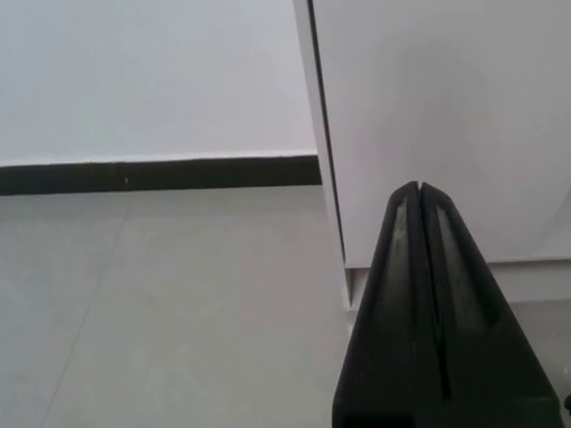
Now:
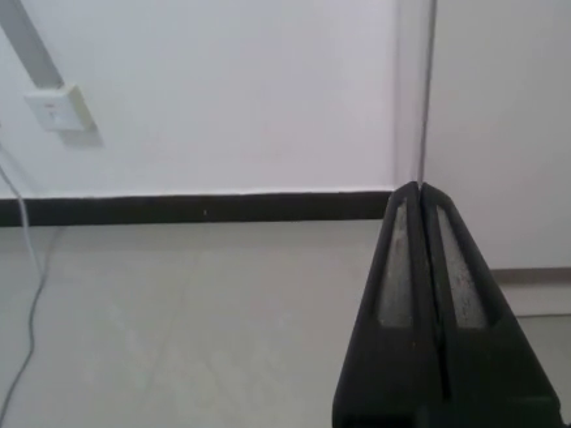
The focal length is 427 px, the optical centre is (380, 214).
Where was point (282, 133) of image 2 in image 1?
[193, 91]
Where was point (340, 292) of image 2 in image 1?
[273, 276]
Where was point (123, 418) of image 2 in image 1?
out of view
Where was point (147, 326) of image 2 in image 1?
[53, 319]
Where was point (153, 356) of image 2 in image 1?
[57, 354]
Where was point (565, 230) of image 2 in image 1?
[520, 224]
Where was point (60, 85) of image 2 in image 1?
out of view
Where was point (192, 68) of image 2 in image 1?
[58, 10]
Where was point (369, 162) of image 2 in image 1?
[305, 123]
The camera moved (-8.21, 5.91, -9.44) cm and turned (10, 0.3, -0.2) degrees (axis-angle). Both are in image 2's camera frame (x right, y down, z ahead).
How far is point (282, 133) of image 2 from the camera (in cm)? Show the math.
Match in image 1: (193, 91)
Lens distortion: small
Corrected for the turn = (193, 91) rotated by (-10, -0.3, 0.2) degrees = (197, 168)
Parallax in x = 197 - 282 = -85 px
Pixels from centre = 197 - 380 = -183 px
Depth = (focal length × move right - pixels from centre × move ahead) / parallax = (427 × (-8.21) - (-183) × (-9.44)) / (-85) = (-3505.67 - 1727.52) / (-85) = -5233.19 / (-85) = 61.6 cm
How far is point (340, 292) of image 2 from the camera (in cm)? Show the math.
Match in image 1: (273, 276)
Lens distortion: small
Corrected for the turn = (273, 276) rotated by (-10, -0.3, 0.2) degrees = (266, 355)
Parallax in x = 266 - 340 = -74 px
Pixels from centre = 266 - 380 = -114 px
Depth = (focal length × move right - pixels from centre × move ahead) / parallax = (427 × (-8.21) - (-114) × (-9.44)) / (-74) = (-3505.67 - 1076.16) / (-74) = -4581.83 / (-74) = 61.9 cm
